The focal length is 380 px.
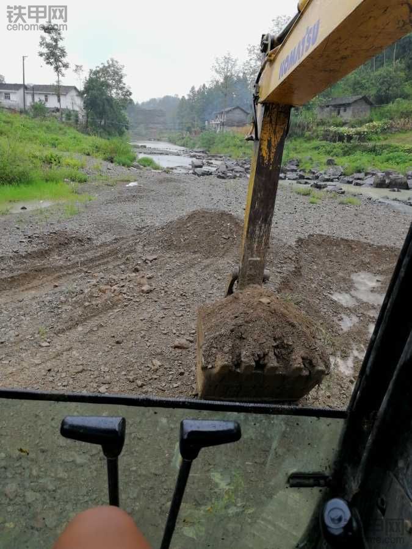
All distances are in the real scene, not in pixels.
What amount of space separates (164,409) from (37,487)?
60 cm

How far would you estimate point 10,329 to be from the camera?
4043 mm

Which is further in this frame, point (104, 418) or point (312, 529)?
point (312, 529)

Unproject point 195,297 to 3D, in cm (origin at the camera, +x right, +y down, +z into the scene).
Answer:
(-13, 28, 462)

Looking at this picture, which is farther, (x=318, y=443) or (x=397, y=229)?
(x=397, y=229)

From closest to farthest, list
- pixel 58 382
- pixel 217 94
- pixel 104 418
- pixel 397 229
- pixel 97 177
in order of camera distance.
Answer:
pixel 104 418 → pixel 58 382 → pixel 397 229 → pixel 97 177 → pixel 217 94

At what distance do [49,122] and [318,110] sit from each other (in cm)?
2502

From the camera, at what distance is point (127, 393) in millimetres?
2992

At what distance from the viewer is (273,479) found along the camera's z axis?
156 centimetres

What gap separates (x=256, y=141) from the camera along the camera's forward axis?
291 centimetres

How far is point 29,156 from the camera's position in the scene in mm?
13711

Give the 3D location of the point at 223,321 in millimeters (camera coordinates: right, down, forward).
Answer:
(120, 318, 2562)

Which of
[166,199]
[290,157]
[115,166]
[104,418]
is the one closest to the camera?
[104,418]

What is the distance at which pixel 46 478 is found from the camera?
4.99 feet

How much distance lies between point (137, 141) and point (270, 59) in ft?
196

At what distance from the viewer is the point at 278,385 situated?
2434mm

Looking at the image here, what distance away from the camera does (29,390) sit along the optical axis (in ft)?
4.70

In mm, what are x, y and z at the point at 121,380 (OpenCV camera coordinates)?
(-716, 893, 3176)

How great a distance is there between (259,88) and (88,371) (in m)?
2.74

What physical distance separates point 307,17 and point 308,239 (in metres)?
5.59

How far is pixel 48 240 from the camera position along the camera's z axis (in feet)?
21.8

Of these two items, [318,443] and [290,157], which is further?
[290,157]

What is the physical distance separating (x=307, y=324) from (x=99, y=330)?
2.28 metres
